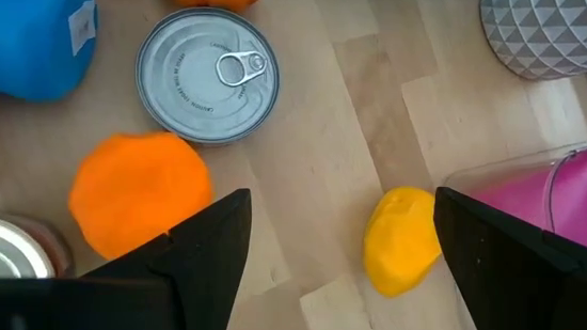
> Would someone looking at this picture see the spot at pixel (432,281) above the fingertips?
No.
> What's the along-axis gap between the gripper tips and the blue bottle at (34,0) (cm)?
7.4 centimetres.
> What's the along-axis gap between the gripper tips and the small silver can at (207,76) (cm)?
12.1 centimetres.
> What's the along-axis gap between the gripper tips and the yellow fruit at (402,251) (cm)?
9.7 centimetres.
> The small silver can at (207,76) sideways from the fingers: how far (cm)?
7.7 centimetres left.
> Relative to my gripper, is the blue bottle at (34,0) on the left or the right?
Left.
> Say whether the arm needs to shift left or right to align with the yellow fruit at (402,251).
Right.
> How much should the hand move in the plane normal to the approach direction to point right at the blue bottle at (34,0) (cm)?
13.8 centimetres left, 6.1 centimetres up.
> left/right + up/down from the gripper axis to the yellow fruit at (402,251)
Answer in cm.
5.0 centimetres right, 9.5 centimetres down.
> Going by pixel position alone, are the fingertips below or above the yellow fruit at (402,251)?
Above.
